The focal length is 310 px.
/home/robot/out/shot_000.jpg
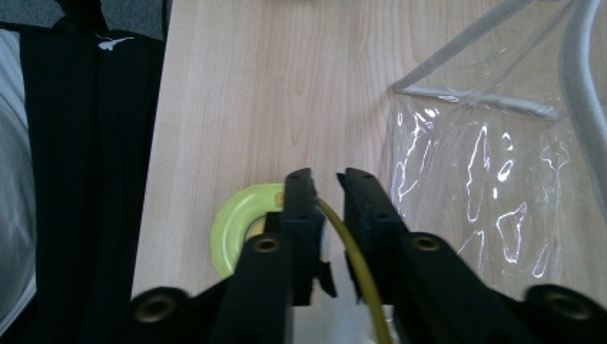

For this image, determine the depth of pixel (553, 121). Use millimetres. 348 millimeters
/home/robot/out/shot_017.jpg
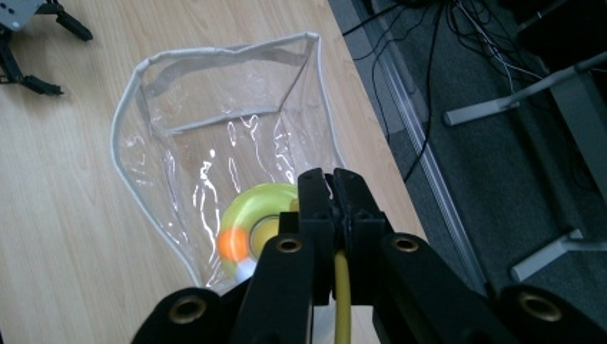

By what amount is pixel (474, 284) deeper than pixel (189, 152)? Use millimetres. 880 millimeters
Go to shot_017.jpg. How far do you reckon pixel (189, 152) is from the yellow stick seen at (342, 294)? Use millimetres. 436 millimeters
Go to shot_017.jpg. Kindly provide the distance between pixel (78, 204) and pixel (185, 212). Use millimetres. 135 millimeters
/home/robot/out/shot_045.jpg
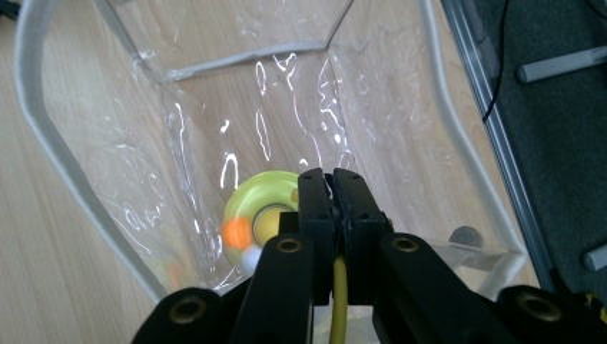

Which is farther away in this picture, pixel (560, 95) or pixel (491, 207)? pixel (560, 95)
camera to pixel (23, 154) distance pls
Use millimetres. 305 millimeters
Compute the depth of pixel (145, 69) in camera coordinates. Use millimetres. 334 millimeters
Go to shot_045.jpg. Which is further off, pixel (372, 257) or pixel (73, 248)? pixel (73, 248)
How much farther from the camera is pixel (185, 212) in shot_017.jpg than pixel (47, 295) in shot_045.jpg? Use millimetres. 148 millimeters
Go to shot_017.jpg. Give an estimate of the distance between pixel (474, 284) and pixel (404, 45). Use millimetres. 1152 millimeters
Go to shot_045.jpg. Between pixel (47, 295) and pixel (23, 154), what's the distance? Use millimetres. 141 millimeters
